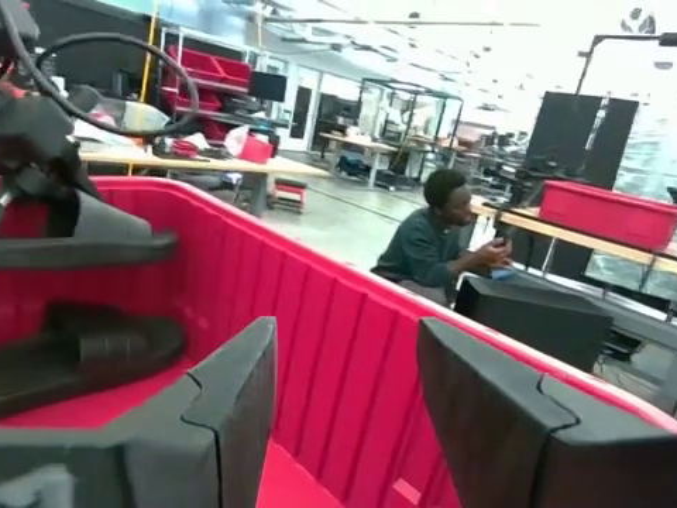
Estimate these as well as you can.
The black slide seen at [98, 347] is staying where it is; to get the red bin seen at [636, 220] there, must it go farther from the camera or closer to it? closer
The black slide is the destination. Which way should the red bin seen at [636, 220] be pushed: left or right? left
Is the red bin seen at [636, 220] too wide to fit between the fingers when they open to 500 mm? No
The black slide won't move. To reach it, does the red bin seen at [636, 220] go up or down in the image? down
